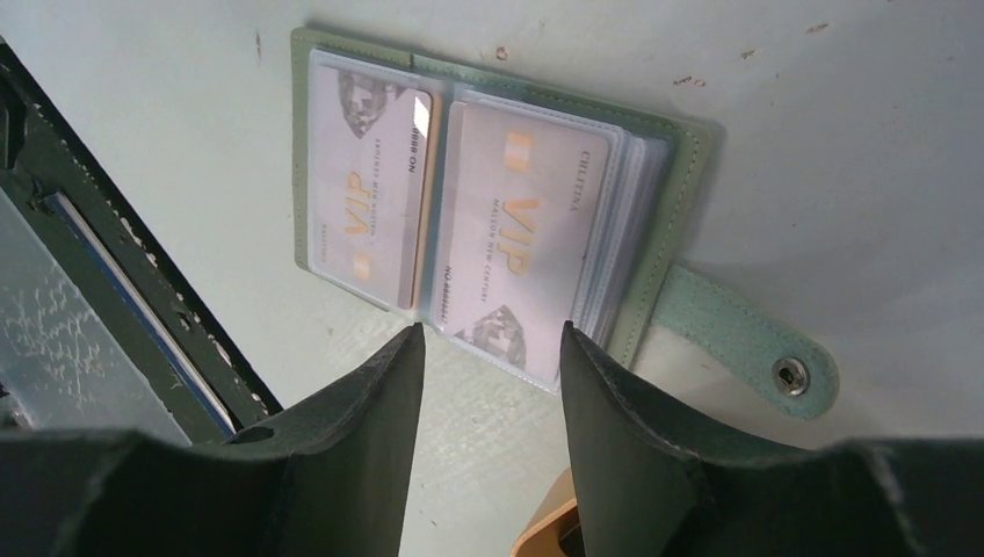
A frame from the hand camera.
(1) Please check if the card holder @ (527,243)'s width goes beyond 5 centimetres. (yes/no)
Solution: Yes
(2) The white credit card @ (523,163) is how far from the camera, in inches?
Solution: ~5.9 inches
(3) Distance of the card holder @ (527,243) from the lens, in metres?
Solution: ~0.160 metres
